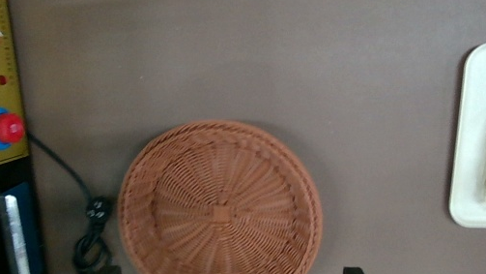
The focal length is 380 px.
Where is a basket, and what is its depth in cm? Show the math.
Location: (220, 219)
Endpoints: (119, 217), (321, 217)
Span in pixels = 321 - 119 = 202 px
Real span ≈ 28.9 cm
Depth = focal length · real span / span in pixels = 380 · 28.9 / 202 = 54.4 cm
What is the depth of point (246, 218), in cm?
57.3
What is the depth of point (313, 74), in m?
0.537
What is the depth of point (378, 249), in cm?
58.4
